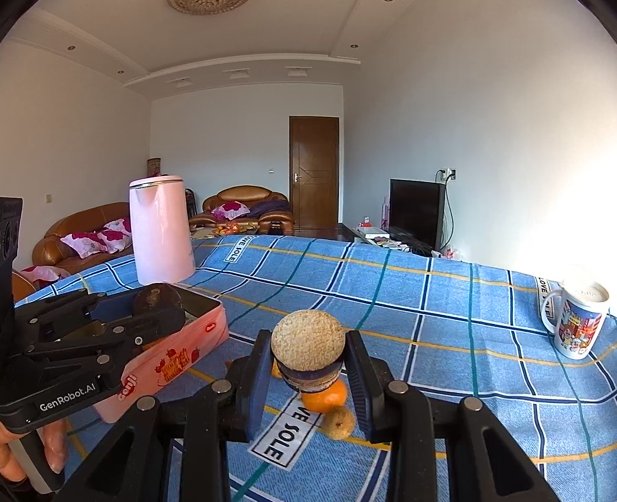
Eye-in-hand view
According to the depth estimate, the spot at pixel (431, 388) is 0.21 m from the camera.
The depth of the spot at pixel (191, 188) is 4.11 m.
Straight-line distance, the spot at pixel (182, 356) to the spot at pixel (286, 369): 0.19 m.
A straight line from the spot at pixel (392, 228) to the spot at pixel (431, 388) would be 2.09 m long.
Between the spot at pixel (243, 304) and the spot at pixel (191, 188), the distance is 4.39 m.
